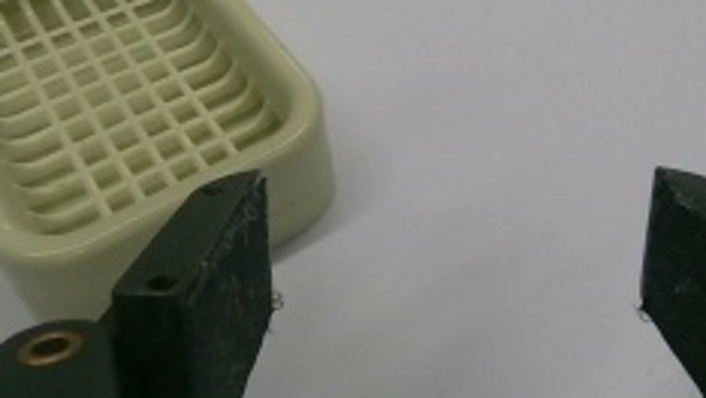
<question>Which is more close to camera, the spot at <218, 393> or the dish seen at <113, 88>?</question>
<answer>The spot at <218, 393> is closer to the camera.</answer>
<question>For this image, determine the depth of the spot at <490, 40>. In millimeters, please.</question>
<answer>Approximately 228 millimeters.</answer>
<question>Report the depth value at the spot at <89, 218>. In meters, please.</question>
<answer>The spot at <89, 218> sits about 0.165 meters away.</answer>
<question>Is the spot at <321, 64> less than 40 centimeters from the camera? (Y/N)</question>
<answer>Y.</answer>
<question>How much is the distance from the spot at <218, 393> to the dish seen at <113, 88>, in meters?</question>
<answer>Close to 0.135 meters.</answer>
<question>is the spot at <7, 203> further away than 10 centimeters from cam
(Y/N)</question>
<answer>Y.</answer>
